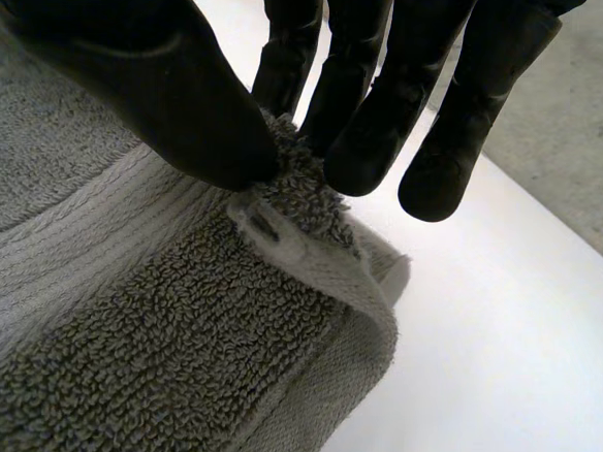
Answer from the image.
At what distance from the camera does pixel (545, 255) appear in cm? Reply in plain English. Maybe 43.8 centimeters.
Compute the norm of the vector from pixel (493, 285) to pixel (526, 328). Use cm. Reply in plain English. About 4.3 centimeters apart.
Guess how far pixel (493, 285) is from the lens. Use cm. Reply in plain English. Roughly 36.0 centimeters.
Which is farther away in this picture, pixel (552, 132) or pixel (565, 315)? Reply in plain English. pixel (552, 132)
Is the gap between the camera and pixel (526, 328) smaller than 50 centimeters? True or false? true
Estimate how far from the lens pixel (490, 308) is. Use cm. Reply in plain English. Maybe 33.7 centimeters.
